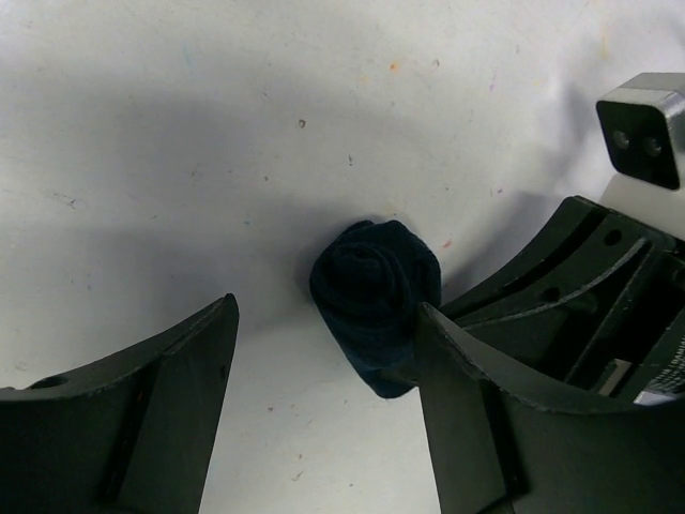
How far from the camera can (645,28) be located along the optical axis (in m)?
0.24

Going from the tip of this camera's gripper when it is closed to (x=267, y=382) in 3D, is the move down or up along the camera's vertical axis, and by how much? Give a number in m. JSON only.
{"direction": "down", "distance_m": 0.037}

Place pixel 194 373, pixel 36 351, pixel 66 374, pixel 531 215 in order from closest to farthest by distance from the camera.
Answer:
pixel 66 374 → pixel 194 373 → pixel 36 351 → pixel 531 215

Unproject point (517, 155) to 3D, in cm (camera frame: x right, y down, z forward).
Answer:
(9.2, -5.4, 21.8)

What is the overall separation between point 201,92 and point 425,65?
0.09 meters

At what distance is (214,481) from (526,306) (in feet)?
0.52

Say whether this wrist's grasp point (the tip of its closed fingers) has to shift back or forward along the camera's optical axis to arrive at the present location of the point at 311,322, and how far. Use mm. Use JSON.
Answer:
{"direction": "forward", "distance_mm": 36}

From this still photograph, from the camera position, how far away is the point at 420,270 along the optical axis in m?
0.18

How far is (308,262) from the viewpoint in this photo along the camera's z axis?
0.17 meters

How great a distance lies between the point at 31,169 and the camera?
4.36 inches

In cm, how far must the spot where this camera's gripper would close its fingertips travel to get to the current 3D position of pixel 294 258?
2.9

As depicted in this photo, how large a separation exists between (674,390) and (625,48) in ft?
0.60

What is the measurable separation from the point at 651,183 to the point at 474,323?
10.3 cm

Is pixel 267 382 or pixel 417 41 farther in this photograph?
pixel 267 382

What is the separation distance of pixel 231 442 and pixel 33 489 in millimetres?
141

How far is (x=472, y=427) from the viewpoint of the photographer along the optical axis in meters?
0.08

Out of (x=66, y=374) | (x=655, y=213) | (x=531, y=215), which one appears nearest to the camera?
(x=66, y=374)

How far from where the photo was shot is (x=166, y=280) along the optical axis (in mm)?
143

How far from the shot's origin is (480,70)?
182 mm

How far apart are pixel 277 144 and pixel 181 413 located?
0.300 feet

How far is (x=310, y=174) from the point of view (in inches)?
6.19

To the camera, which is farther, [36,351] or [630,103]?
[630,103]

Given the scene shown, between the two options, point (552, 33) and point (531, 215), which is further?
point (531, 215)

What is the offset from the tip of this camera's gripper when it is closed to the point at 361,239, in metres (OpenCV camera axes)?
(0.014, -0.026, 0.021)

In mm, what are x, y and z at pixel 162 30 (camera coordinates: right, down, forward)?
(-49, -63, 115)

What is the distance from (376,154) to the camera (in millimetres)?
170

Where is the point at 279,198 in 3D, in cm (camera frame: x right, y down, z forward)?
(-2.2, -2.2, 15.4)
